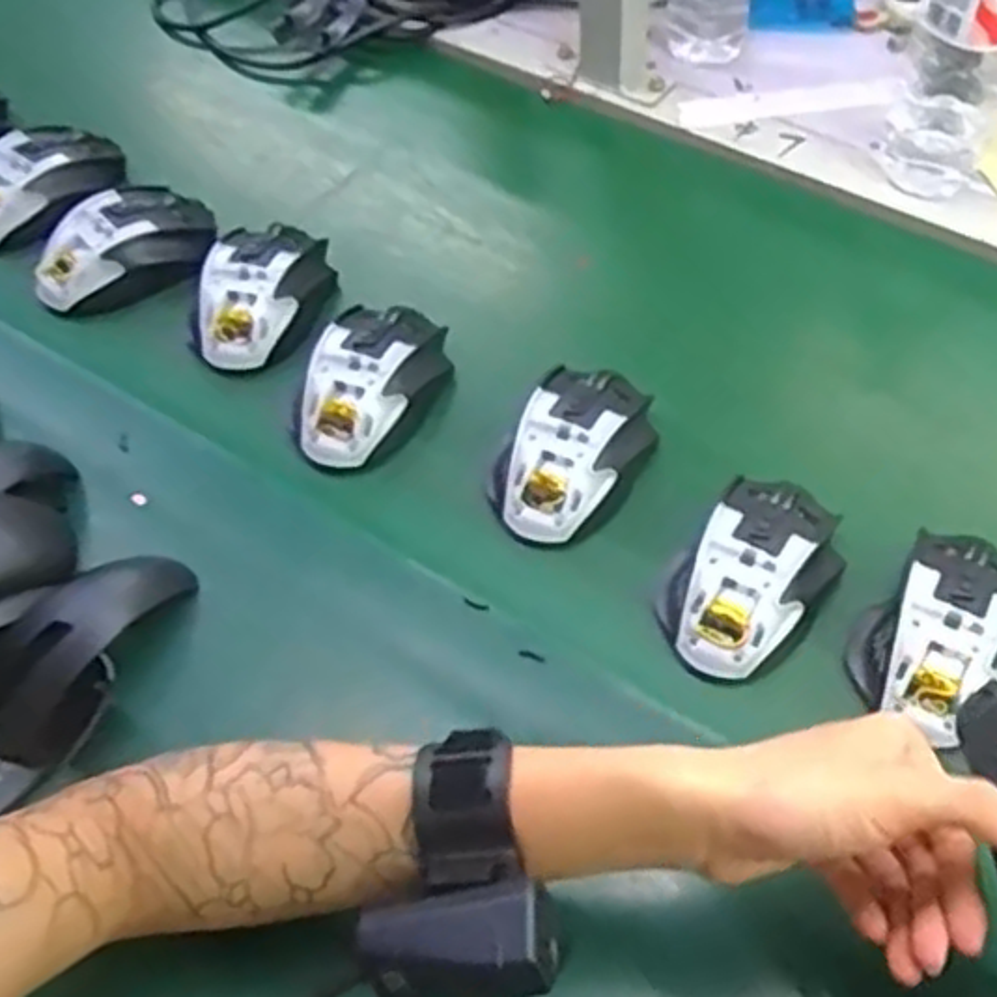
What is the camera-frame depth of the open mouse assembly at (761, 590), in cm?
56.1
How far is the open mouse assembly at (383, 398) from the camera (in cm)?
64.3
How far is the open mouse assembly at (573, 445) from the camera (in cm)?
60.8
